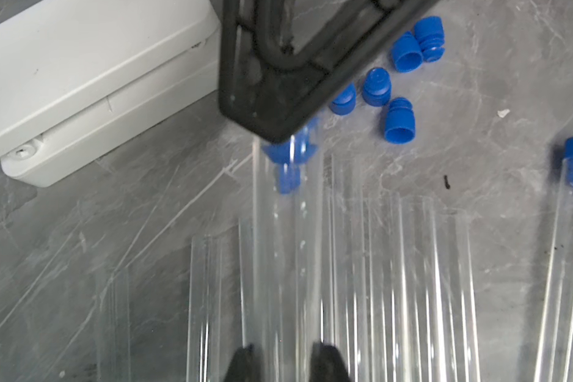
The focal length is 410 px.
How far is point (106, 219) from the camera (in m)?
0.229
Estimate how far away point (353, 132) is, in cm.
22.4
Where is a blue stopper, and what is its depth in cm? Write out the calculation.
Position in the image: (401, 115)
Edges: (399, 97), (399, 143)
Apparent size = 143 - 97 = 46 px
Actual size ~ 2.3 cm
Depth = focal length * actual size / apparent size = 410 * 2.3 / 46 = 20.5 cm
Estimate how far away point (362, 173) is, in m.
0.215
